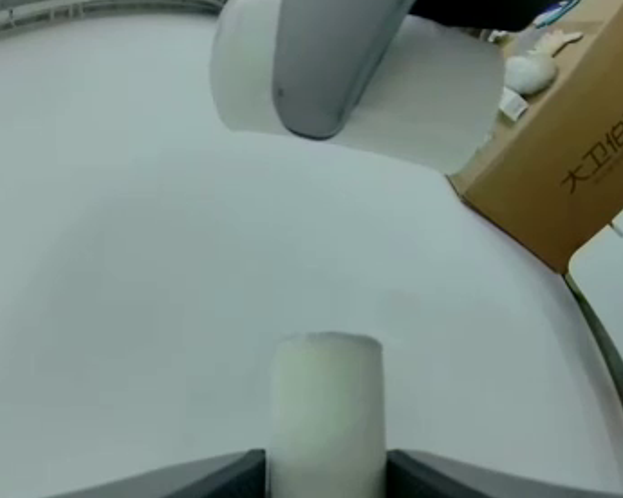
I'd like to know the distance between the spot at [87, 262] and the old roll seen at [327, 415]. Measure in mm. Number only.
220
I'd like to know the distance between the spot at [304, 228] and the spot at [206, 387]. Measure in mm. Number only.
197
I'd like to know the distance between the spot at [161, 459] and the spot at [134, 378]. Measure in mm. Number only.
55
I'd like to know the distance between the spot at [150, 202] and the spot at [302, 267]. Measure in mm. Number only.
162
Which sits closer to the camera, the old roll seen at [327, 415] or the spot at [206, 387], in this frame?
old roll seen at [327, 415]
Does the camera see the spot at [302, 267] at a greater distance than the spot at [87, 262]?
yes
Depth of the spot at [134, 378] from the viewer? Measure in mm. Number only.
146
